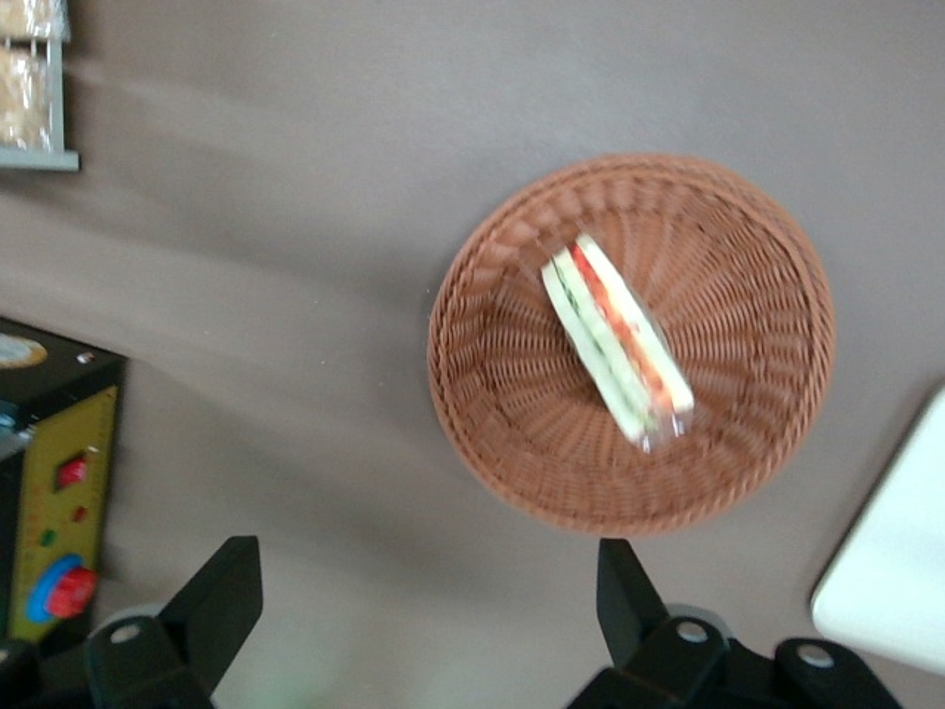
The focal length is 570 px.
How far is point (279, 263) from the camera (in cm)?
47.5
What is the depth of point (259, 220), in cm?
46.6
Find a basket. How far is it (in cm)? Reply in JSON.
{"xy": [488, 443], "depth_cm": 47.0}
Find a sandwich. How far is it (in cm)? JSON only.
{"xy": [617, 343], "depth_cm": 37.9}
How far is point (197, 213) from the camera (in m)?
0.467
